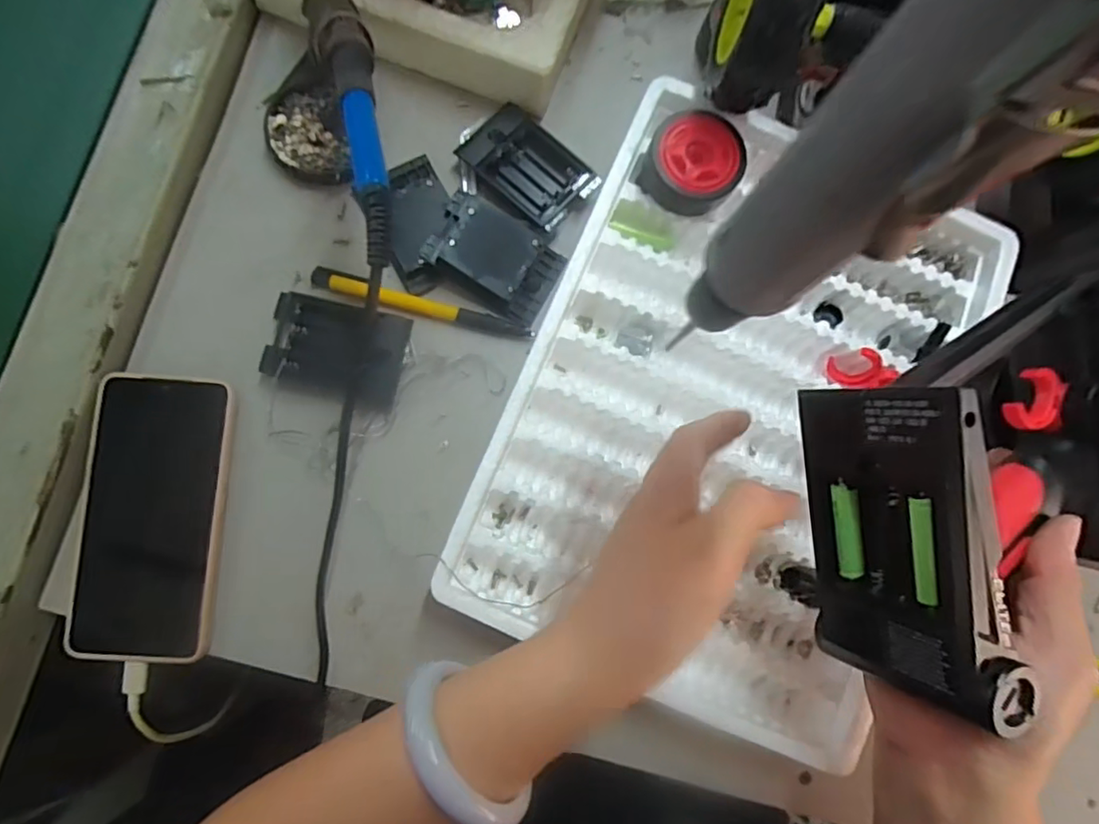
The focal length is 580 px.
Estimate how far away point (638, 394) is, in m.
0.33
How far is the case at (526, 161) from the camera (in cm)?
37.9
